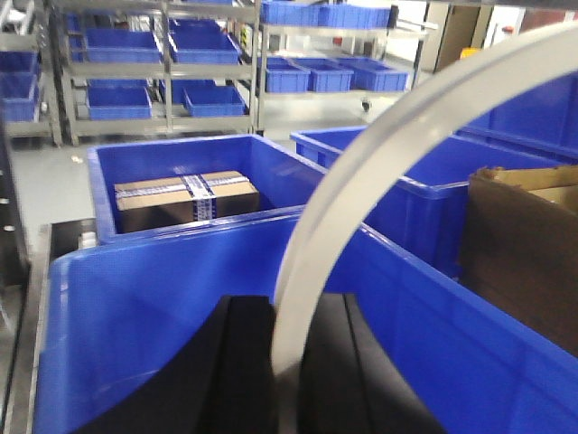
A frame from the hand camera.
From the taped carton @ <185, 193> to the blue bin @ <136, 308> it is 39.5 cm.
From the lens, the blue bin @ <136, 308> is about 49.2 cm away.
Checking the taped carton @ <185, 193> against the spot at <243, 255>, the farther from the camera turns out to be the taped carton @ <185, 193>.
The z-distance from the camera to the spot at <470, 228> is 66.4 cm.
